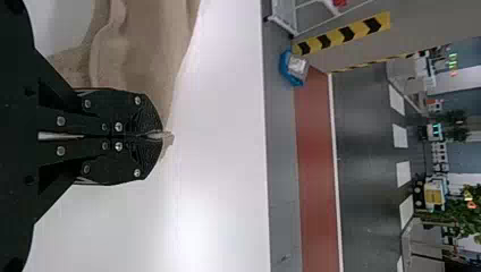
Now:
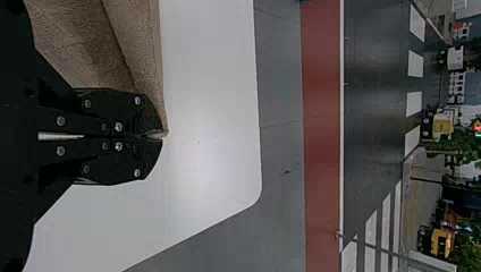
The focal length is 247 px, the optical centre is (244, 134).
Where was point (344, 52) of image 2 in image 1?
[335, 128]
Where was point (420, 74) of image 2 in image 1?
[405, 145]
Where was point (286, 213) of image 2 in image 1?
out of view
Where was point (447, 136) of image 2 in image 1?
[440, 207]
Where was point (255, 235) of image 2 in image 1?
out of view
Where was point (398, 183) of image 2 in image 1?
[399, 260]
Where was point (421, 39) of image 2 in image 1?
[401, 113]
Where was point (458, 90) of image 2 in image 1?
[442, 158]
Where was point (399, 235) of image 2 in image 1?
out of view
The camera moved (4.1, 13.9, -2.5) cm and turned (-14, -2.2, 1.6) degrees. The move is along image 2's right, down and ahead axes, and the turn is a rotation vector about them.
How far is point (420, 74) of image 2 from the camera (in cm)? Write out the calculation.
Match in image 1: (405, 145)
Lens distortion: small
Corrected for the turn = (405, 145) rotated by (14, 2.2, -1.6) degrees = (422, 79)
Disparity in y = 79 - 74 = 5 px, too small to triangulate
Depth by eye ≈ 669.8 cm
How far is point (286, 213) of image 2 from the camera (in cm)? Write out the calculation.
Match in image 1: out of view, so can't triangulate
Depth by eye ≈ 213.6 cm
